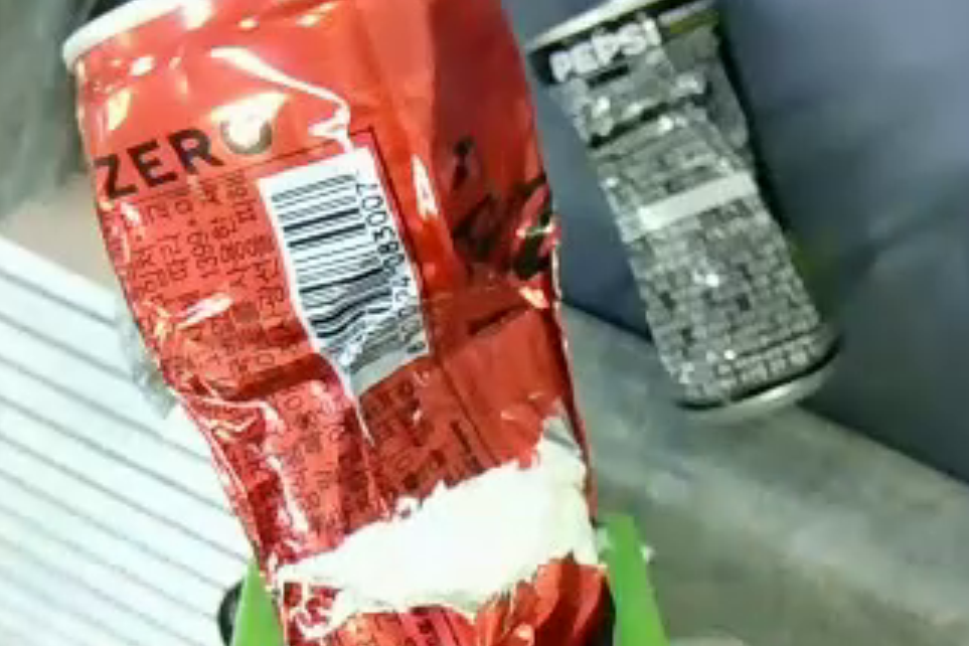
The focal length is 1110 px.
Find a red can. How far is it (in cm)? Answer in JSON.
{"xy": [306, 113], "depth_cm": 10.2}
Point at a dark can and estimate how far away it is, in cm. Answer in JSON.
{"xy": [635, 73], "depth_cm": 25.2}
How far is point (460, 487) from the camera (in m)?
0.113
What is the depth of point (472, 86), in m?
0.110
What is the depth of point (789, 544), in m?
0.312
